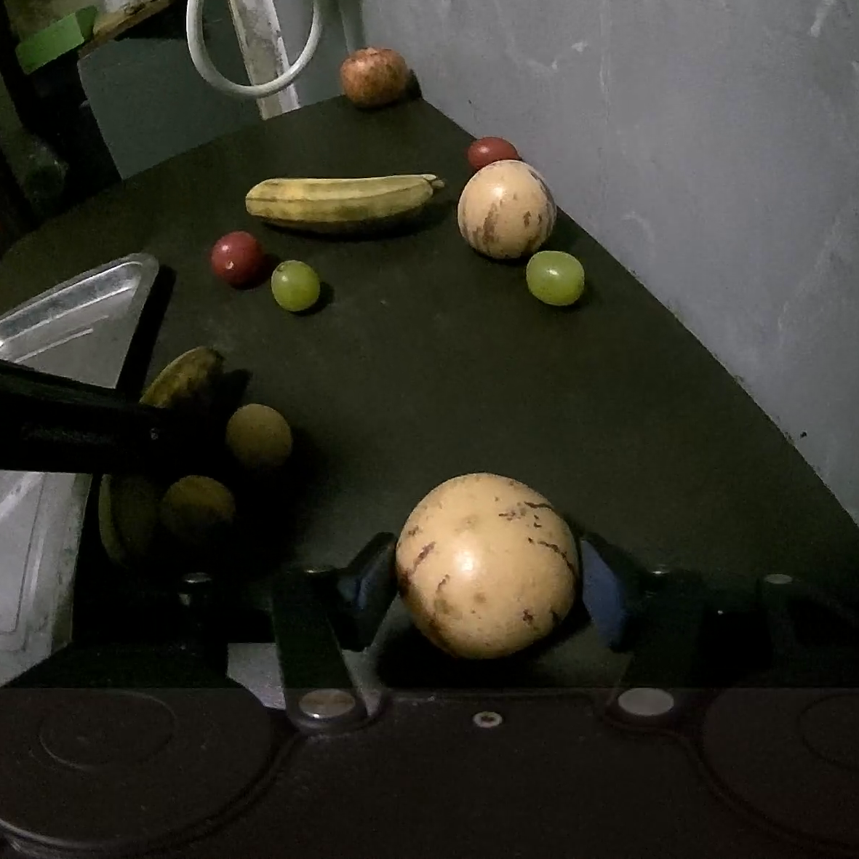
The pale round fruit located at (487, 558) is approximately 4.6 cm in width.
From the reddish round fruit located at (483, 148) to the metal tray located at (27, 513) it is 33.8 cm.
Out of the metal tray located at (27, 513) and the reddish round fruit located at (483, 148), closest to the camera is the metal tray.
